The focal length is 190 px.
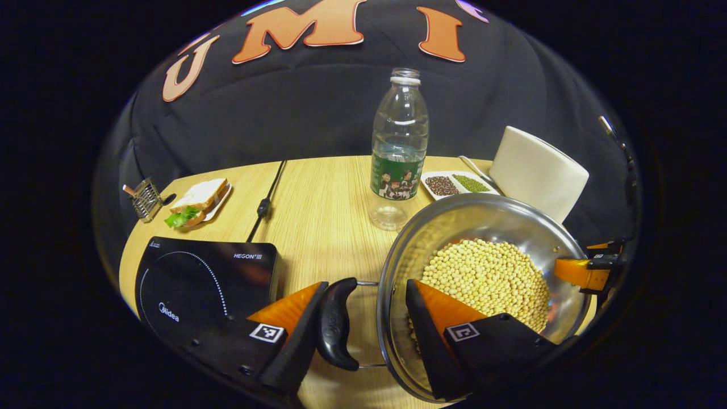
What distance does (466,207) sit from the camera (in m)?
0.185

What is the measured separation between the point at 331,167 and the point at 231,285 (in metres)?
0.339

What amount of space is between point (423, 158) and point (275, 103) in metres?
0.420

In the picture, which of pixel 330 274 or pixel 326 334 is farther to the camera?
pixel 330 274

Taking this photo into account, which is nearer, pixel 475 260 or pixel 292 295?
pixel 292 295

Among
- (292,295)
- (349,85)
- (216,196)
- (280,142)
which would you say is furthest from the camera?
(280,142)

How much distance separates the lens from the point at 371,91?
0.370 meters

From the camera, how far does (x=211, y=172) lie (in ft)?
1.382

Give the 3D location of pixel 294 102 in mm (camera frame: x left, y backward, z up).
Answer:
(178, -375, 300)

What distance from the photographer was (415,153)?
18.8 centimetres

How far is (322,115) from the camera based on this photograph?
41.1 centimetres

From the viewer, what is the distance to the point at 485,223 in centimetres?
19.8

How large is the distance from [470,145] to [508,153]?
166mm

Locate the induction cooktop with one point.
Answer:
[204, 283]

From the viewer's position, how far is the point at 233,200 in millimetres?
303

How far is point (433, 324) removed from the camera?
0.249 ft

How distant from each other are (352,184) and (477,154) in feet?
1.311

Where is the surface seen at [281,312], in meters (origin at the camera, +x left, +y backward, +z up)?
(0.052, -0.088, -0.078)

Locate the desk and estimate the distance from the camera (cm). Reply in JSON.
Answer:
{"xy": [324, 216], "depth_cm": 27.4}
